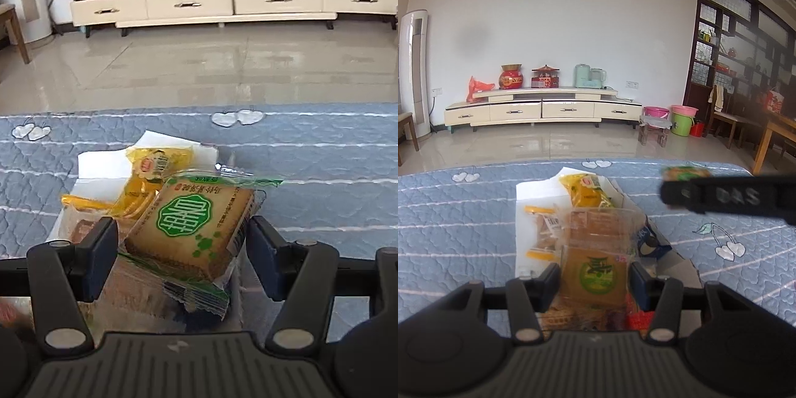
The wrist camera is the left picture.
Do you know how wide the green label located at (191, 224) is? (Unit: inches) 0.8 in
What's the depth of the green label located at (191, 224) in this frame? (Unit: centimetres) 13.3 cm
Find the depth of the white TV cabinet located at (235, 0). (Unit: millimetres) 2349 mm
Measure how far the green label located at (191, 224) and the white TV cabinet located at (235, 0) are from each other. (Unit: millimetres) 2449 mm
